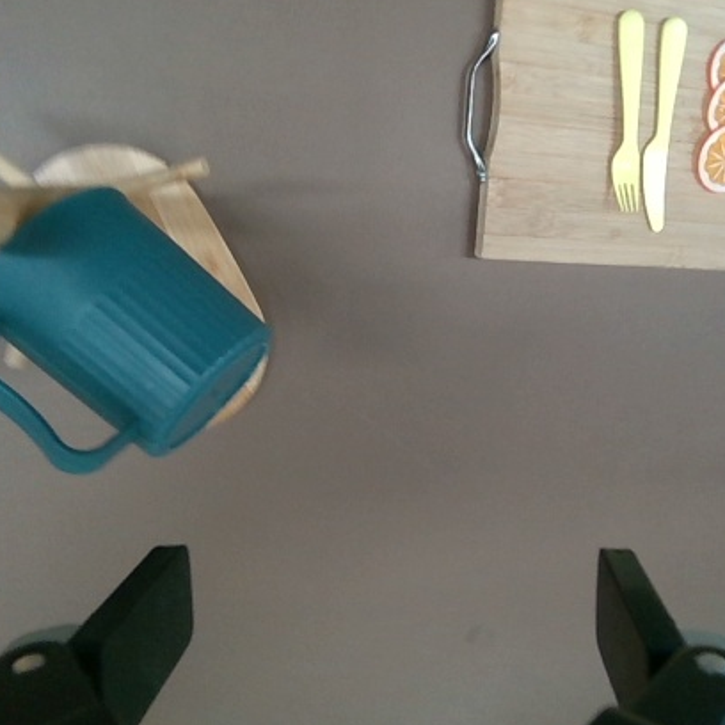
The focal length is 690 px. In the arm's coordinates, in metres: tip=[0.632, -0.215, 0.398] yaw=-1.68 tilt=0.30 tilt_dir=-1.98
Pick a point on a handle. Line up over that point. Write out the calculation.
Handle: at (70, 459)
Where the gripper would land: (281, 325)
Gap right in the picture ≈ -0.102 m
Gap up in the picture ≈ -0.009 m
Picture right, in the arm's axes = (cos(yaw), sin(yaw)) = (cos(-1.68), sin(-1.68)) = (-0.109, -0.994)
Picture up, in the arm's axes = (-sin(yaw), cos(yaw)) = (0.994, -0.109)
Move = gap right × picture right + gap up × picture up = -0.102 × (-0.109, -0.994) + (-0.009) × (0.994, -0.109) = (0.002, 0.102) m
Target = tip + move = (0.632, -0.215) + (0.002, 0.102) = (0.634, -0.113) m
Distance to move = √(0.002² + 0.102²) = 0.102 m
Lined up before the move (within 0.02 m)? 0.102 ≥ 0.02, so no
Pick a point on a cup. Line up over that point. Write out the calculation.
Cup: at (89, 286)
Where the gripper would land: (281, 325)
Gap right in the picture ≈ -0.088 m
Gap up in the picture ≈ 0.061 m
Picture right, in the arm's axes = (cos(yaw), sin(yaw)) = (cos(-1.68), sin(-1.68)) = (-0.109, -0.994)
Picture up, in the arm's axes = (-sin(yaw), cos(yaw)) = (0.994, -0.109)
Move = gap right × picture right + gap up × picture up = -0.088 × (-0.109, -0.994) + 0.061 × (0.994, -0.109) = (0.070, 0.081) m
Target = tip + move = (0.632, -0.215) + (0.070, 0.081) = (0.702, -0.134) m
Distance to move = √(0.070² + 0.081²) = 0.107 m
Lined up before the move (within 0.02 m)? 0.107 ≥ 0.02, so no
